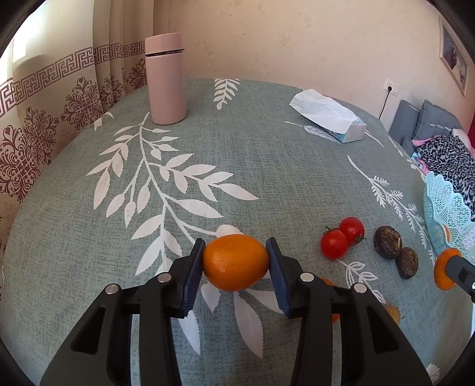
**If I poke the right side of the tissue pack, as seen in the image, does it move closer to the oval orange fruit at (236, 263)?**
yes

**If I tell you to grab whichever is farther left in the image, which do you take, the tissue pack or the pink flask?**
the pink flask

**In pixel coordinates where y counts downward from the top row, which of the oval orange fruit at (236, 263) or the pink flask has the smaller y value?**
the pink flask

**Which half of the frame is the worse place to drop a tool that must not touch the pink flask, left or right?**
left

